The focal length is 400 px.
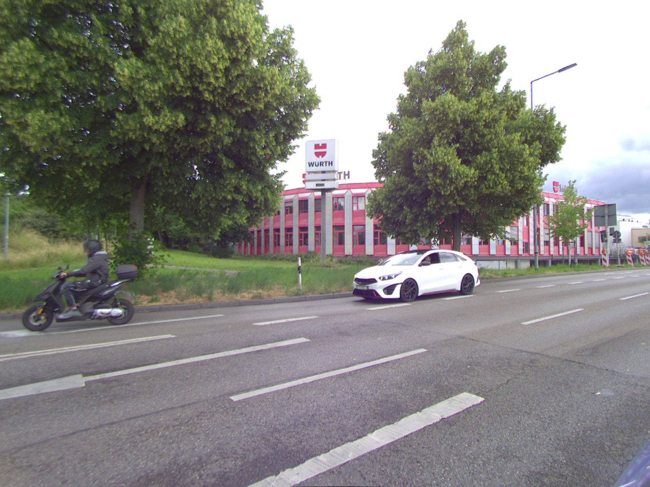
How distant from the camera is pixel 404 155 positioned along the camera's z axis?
19.1 m

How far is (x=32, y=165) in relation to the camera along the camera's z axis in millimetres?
10738

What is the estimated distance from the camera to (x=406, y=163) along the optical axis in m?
19.4

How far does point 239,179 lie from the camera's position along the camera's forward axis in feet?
38.5

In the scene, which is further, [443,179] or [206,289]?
[443,179]

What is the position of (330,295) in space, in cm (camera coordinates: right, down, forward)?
(20, 156, 1263)

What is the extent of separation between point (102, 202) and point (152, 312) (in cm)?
443

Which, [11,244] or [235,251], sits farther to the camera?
[235,251]

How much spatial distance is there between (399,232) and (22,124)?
15445 mm

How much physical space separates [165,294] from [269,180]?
175 inches

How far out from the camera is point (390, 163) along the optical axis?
2139 centimetres

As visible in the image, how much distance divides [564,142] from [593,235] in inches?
1589

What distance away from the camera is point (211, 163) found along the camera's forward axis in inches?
470

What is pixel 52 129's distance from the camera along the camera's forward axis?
9080mm

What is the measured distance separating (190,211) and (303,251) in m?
28.1

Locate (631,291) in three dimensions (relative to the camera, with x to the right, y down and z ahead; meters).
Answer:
(9.70, 1.47, 12.41)

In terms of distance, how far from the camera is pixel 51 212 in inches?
474

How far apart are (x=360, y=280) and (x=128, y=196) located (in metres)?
7.70

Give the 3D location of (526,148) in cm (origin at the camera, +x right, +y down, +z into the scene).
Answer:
(825, -373, 1614)

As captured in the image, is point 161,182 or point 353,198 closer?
point 161,182

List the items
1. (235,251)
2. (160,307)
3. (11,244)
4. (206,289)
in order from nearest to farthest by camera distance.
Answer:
(160,307)
(206,289)
(11,244)
(235,251)

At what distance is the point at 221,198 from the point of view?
1222 centimetres

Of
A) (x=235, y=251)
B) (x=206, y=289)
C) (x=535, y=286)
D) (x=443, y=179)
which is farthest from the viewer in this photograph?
(x=235, y=251)
